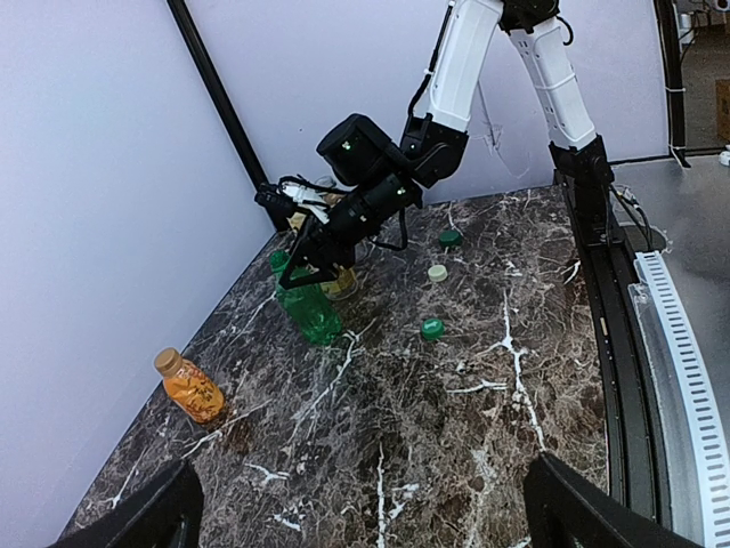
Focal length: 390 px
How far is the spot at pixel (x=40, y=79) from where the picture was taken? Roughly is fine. 48 centimetres.
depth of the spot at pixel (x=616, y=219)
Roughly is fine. 54 centimetres.
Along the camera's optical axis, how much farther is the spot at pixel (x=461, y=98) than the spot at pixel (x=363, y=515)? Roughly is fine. 7 centimetres.
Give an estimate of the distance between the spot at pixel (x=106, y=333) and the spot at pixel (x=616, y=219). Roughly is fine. 90 centimetres.
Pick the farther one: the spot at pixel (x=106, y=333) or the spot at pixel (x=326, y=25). The spot at pixel (x=326, y=25).
